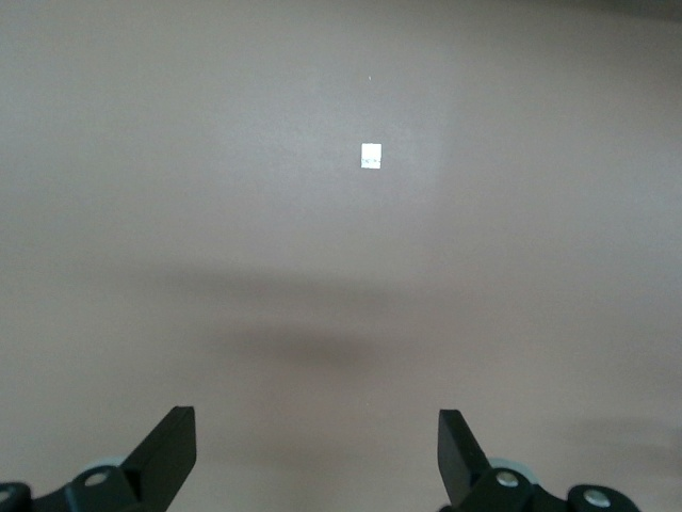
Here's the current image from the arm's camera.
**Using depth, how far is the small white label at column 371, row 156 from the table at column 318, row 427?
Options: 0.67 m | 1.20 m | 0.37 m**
0.37 m

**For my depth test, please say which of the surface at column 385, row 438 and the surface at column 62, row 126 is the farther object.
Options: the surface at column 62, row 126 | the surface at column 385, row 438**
the surface at column 385, row 438

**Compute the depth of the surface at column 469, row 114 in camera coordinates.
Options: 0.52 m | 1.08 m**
0.52 m

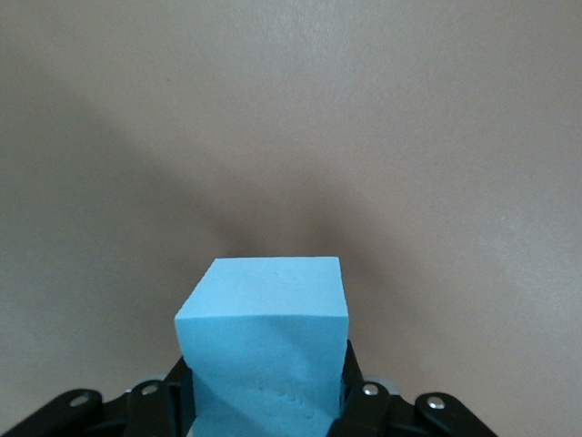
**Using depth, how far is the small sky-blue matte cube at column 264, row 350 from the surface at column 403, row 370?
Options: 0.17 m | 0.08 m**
0.17 m

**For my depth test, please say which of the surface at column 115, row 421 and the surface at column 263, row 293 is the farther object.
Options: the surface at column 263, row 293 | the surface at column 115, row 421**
the surface at column 263, row 293

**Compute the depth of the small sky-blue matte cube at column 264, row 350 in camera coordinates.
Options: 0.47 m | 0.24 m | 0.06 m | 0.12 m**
0.12 m

